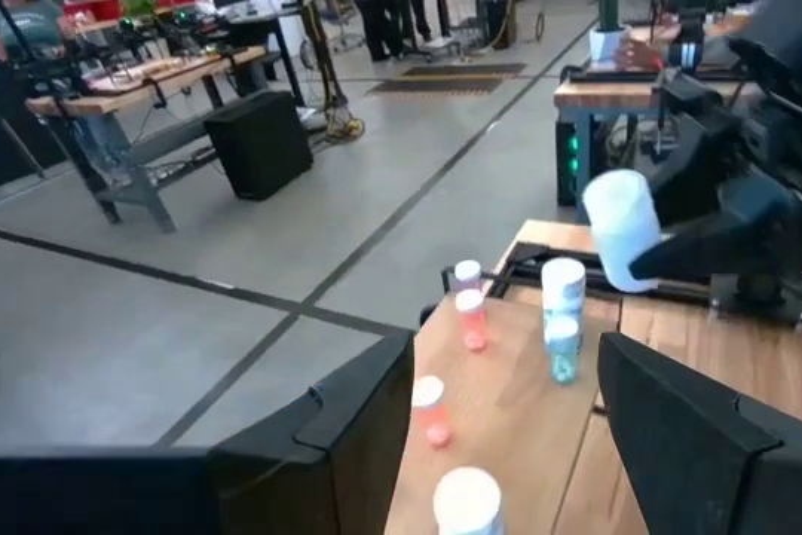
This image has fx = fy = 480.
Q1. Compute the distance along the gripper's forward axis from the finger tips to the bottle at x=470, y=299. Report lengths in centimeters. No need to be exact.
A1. 33 cm

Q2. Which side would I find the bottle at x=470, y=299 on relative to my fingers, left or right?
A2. left

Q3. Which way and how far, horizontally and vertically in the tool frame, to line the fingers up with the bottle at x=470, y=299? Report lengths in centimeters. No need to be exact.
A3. left by 1 cm, down by 13 cm

